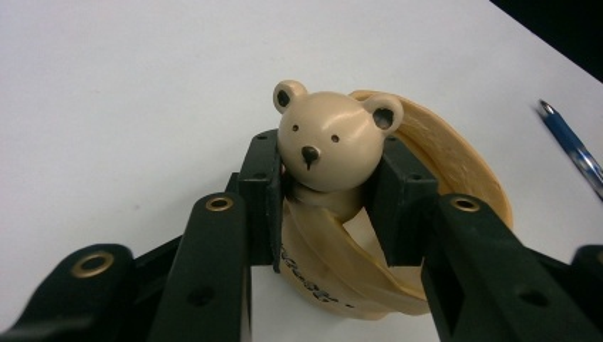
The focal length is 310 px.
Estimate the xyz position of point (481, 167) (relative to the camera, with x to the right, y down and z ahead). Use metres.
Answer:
(0.060, -0.001, 0.102)

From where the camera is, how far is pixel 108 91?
0.18 meters

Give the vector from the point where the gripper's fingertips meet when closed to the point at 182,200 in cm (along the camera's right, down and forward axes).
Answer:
(-7.2, 1.3, 5.0)

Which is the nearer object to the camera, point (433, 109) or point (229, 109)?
point (229, 109)

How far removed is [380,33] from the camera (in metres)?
0.28

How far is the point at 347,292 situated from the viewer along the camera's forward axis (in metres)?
0.10

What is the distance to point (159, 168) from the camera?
0.17m

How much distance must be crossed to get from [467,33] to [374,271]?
32.6 cm

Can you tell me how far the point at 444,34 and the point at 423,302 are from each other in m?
0.30

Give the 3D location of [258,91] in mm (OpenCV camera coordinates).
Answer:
(-30, -54, 212)

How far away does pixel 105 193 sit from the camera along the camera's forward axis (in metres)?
0.15

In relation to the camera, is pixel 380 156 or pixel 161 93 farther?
pixel 161 93

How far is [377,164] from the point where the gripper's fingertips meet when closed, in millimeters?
23

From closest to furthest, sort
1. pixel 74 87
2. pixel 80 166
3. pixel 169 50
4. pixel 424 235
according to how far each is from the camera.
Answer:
pixel 424 235, pixel 80 166, pixel 74 87, pixel 169 50

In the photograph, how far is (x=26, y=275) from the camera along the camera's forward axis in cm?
12.9

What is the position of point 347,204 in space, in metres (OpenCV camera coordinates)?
(0.014, 0.010, 0.097)

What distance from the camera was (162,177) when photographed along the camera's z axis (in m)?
0.17

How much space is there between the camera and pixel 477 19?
1.120ft

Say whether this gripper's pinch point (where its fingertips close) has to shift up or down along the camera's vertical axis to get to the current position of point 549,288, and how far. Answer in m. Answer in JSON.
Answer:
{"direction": "down", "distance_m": 0.018}

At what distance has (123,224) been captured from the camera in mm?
148

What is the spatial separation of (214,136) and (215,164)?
20 mm

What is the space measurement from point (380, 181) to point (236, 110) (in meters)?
0.13

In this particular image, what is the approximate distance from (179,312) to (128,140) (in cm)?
14.9

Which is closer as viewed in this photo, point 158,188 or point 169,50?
point 158,188

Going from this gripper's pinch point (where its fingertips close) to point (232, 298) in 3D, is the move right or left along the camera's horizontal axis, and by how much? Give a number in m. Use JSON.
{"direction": "left", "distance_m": 0.021}

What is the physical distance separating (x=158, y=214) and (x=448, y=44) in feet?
0.98

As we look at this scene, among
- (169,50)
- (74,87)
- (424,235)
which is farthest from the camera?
(169,50)
